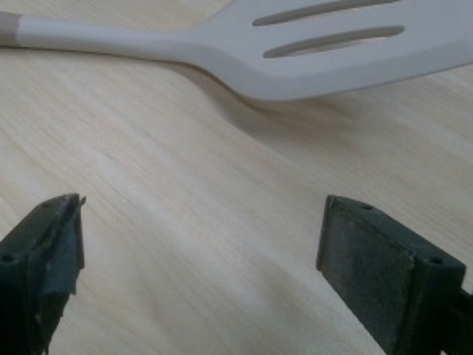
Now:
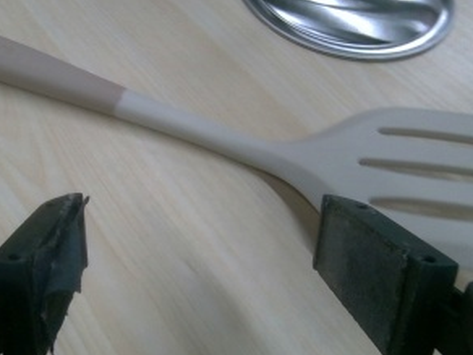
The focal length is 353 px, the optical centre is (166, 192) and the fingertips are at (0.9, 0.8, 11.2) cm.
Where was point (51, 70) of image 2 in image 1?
out of view
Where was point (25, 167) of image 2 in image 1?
out of view
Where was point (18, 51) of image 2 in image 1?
out of view
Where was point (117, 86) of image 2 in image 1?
[12, 15]
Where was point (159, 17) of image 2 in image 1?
out of view
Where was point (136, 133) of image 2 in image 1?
[43, 56]
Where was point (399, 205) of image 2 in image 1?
[297, 51]
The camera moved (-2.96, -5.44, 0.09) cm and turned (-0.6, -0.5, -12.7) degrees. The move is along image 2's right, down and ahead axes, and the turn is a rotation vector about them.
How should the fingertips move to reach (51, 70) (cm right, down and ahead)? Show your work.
In image 1: out of view, so can't triangulate
Depth ≈ 18.1 cm
Right of the camera = (x - centre x) × depth / focal length = (51 - 166) × 18.1 / 353 = -5.9 cm
Down from the camera = (y - centre y) × depth / focal length = (70 - 192) × 18.1 / 353 = -6.3 cm
From the fingertips = (right, down, depth) - fingertips = (-5.9, -6.3, 18.1) - (0.9, 0.8, 11.2) = (-6.8, -7.1, 6.9) cm
If I closed now, would that point be between the fingertips? no
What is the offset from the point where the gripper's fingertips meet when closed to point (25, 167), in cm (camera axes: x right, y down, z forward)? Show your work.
In image 1: out of view, so can't triangulate
Depth ≈ 16.9 cm
Right of the camera = (x - centre x) × depth / focal length = (25 - 166) × 16.9 / 353 = -6.8 cm
Down from the camera = (y - centre y) × depth / focal length = (167 - 192) × 16.9 / 353 = -1.2 cm
From the fingertips = (right, down, depth) - fingertips = (-6.8, -1.2, 16.9) - (0.9, 0.8, 11.2) = (-7.7, -2.0, 5.7) cm
If I closed now, would that point be between the fingertips? no
